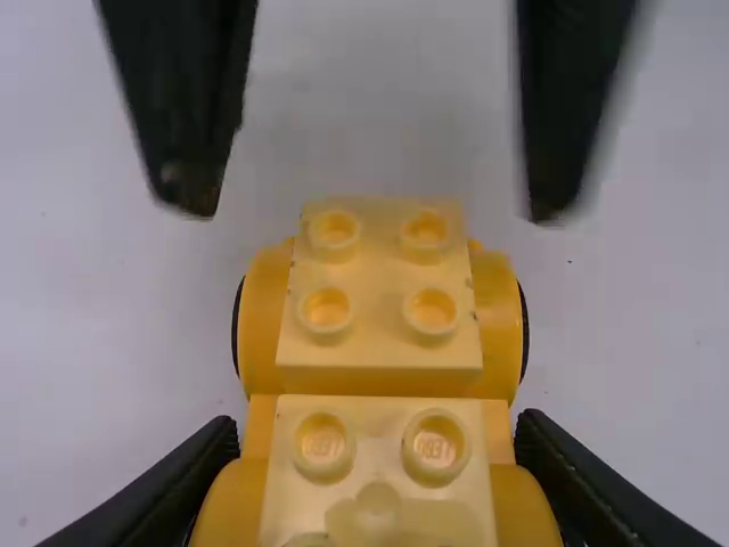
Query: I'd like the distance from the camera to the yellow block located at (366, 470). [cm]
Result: Roughly 6.5 cm
